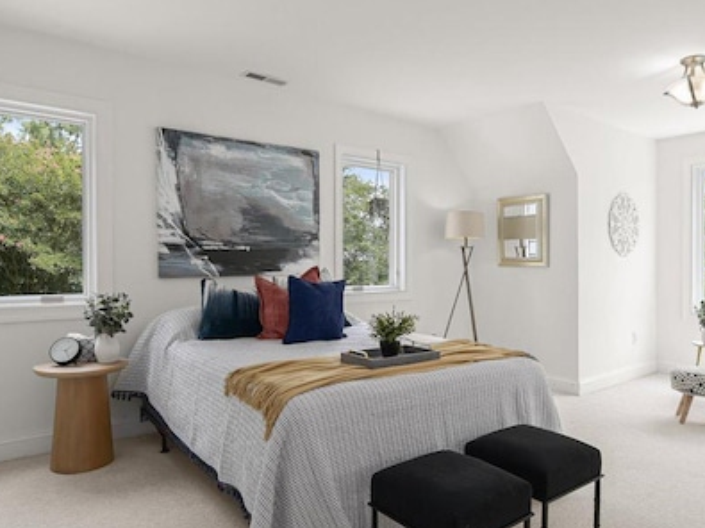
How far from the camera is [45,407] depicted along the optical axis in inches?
136

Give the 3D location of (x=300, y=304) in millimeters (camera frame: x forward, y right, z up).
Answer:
(3530, -326, -257)

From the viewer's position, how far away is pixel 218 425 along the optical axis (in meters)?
2.51

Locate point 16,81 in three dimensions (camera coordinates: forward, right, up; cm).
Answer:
(335, -199, 109)

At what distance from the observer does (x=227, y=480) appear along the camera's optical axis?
2383 mm

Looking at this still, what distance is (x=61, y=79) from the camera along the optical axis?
11.4ft

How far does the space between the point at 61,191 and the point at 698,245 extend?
5856 millimetres

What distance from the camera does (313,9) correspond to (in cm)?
299

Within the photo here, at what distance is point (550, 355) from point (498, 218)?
1.44 m

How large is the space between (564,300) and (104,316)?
3.80 metres

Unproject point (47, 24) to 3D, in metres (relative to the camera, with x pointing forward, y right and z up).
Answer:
(3.24, -1.76, 1.39)

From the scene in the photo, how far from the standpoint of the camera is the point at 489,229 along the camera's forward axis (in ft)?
18.4

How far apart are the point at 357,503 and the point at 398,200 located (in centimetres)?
355

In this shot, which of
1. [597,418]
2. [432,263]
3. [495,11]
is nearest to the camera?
[495,11]

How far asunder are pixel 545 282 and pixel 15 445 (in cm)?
432

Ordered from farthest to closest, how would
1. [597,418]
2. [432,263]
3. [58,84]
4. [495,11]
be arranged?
[432,263]
[597,418]
[58,84]
[495,11]

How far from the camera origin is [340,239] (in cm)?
468

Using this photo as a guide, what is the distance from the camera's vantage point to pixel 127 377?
3548 mm

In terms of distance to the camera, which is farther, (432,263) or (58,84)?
(432,263)

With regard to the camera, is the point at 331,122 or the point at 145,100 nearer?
the point at 145,100

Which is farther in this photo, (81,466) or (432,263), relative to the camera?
(432,263)

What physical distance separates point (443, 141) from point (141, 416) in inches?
148

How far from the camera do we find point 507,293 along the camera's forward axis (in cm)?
543
